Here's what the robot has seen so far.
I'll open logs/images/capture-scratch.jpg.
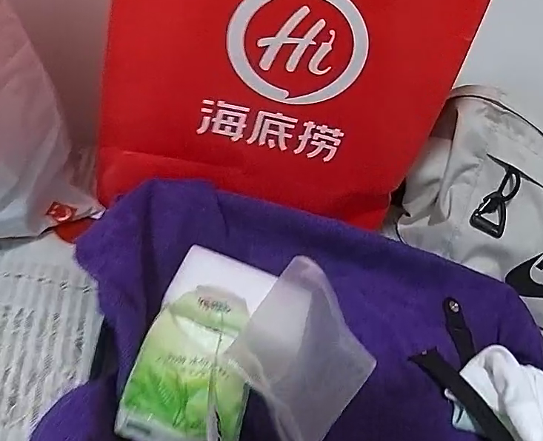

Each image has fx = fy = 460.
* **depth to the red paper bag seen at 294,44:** 0.270 m
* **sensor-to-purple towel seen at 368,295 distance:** 0.344 m
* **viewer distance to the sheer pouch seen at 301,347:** 0.246 m
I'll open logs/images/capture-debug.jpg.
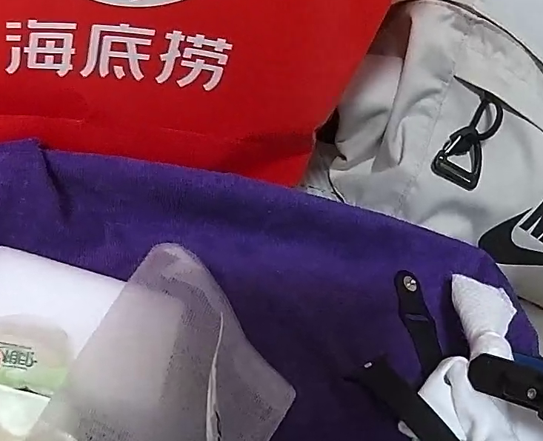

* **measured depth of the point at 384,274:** 0.276 m
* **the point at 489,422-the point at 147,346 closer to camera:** the point at 147,346
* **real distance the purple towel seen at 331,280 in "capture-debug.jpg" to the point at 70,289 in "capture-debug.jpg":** 0.148 m
